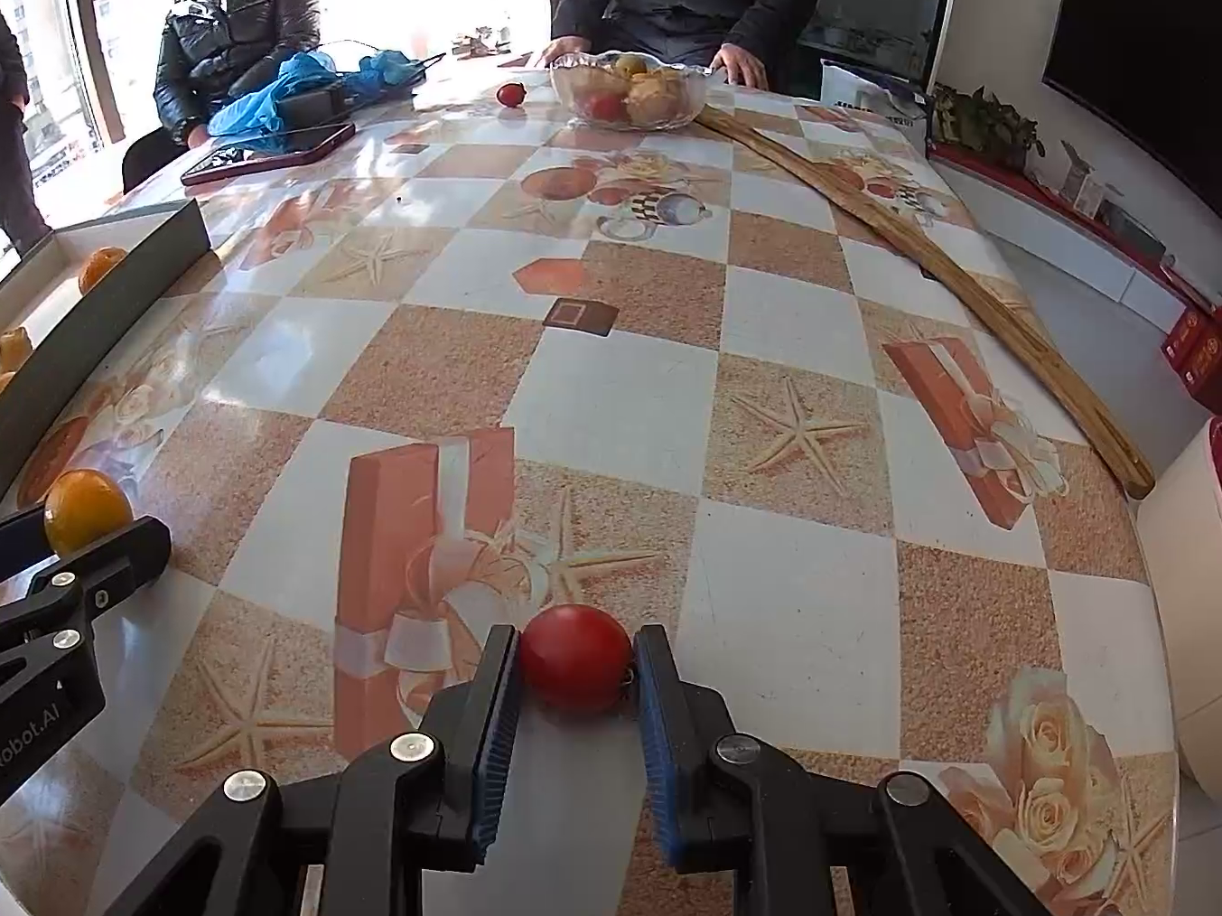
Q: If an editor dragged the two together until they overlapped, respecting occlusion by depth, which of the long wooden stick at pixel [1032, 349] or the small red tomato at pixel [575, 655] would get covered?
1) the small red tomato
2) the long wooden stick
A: 2
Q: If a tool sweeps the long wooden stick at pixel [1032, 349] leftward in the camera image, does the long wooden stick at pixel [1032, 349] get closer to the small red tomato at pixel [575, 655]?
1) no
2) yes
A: 2
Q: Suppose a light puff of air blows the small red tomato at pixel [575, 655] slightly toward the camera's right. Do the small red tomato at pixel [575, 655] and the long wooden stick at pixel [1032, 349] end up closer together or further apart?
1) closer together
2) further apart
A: 1
